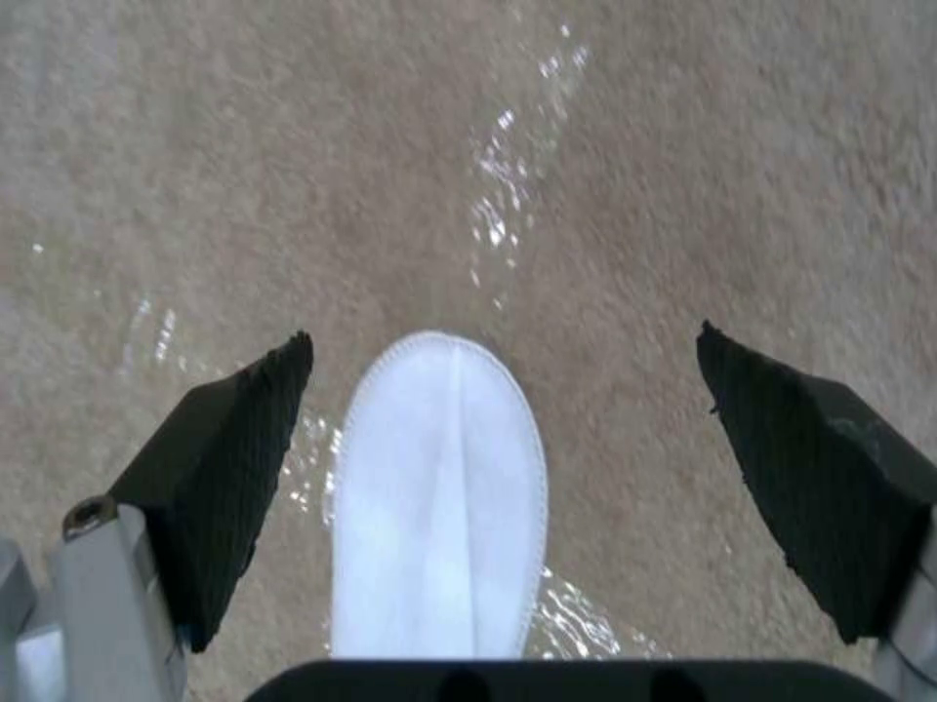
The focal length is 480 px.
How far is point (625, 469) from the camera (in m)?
0.228
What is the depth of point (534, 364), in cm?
23.6
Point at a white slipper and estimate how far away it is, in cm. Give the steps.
Pixel: (440, 471)
Edge pixels: (335, 494), (547, 497)
Size in the image = √((547 - 335)² + (497 - 494)²) = 212 px
Real size ≈ 11.4 cm
Depth = focal length × real size / size in the image = 480 × 11.4 / 212 = 25.8 cm
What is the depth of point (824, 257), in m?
0.205
